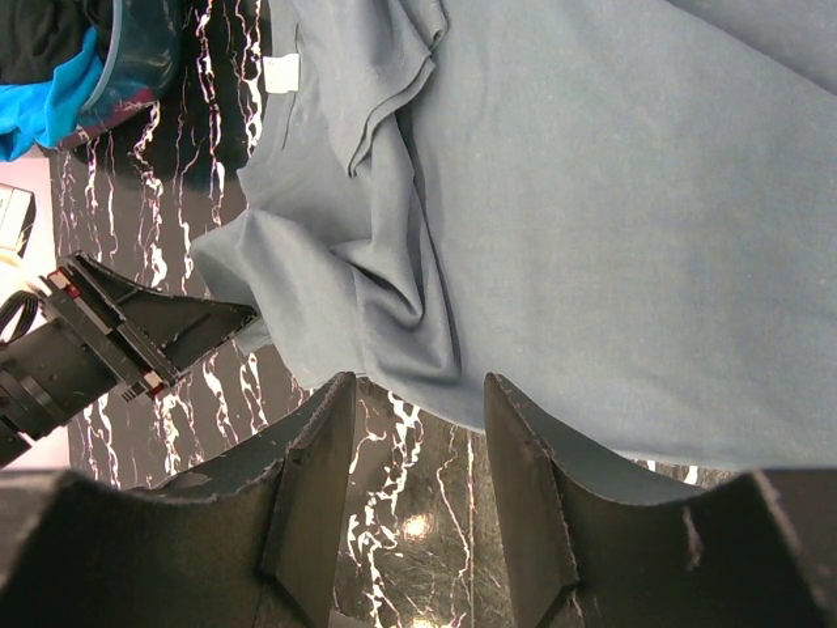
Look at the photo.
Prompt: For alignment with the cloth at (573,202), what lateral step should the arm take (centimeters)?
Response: The arm's lateral step to align the jaws with the cloth at (573,202) is 8.5 centimeters to the right.

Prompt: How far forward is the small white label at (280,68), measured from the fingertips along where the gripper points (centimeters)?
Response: Along the gripper's pointing direction, the small white label at (280,68) lies ahead of the fingertips by 33.1 centimeters.

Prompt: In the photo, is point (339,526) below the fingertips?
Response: Yes.

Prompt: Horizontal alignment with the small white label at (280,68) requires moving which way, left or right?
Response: With respect to the fingers, the small white label at (280,68) is located on the left.

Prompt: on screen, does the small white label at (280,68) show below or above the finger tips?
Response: In the image, the small white label at (280,68) is above the finger tips.

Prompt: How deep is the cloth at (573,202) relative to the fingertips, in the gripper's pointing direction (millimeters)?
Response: To be level with the cloth at (573,202), the gripper must still advance 151 millimeters.

